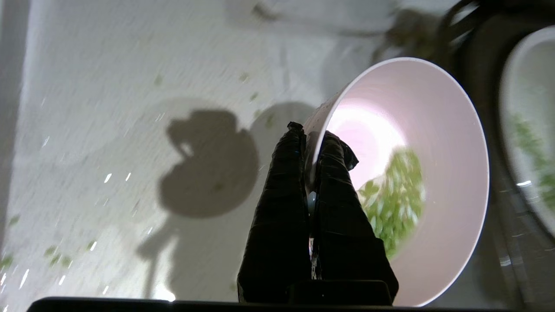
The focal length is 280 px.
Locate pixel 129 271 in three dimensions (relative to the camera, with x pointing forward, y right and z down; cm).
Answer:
(27.6, -14.6, 11.1)

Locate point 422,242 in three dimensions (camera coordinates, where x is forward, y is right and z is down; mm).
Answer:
(185, 95, 55)

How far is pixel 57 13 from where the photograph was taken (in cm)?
31.2

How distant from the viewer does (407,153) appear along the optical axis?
0.200m

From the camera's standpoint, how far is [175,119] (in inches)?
12.96

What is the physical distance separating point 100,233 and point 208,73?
0.216 m

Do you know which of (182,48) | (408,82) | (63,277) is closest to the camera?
(408,82)

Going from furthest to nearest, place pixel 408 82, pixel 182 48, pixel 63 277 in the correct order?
pixel 182 48
pixel 63 277
pixel 408 82

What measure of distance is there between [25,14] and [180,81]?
157 millimetres

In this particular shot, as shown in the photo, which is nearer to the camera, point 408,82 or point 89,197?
point 408,82

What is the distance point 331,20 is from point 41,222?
1.406ft

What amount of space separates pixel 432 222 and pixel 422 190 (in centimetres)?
2.2

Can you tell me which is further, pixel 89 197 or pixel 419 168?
pixel 89 197

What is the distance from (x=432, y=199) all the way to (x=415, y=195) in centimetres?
1.1

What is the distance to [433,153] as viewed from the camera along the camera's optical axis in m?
0.193

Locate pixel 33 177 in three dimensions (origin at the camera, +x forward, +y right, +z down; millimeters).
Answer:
(266, -232, 17)

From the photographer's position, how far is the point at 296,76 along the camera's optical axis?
0.393 m

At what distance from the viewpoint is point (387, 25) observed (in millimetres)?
441

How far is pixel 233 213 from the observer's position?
324mm

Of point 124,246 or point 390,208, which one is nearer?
point 390,208

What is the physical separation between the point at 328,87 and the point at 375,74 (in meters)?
0.242

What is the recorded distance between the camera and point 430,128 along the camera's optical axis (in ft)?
0.623

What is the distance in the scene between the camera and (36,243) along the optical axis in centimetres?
25.5
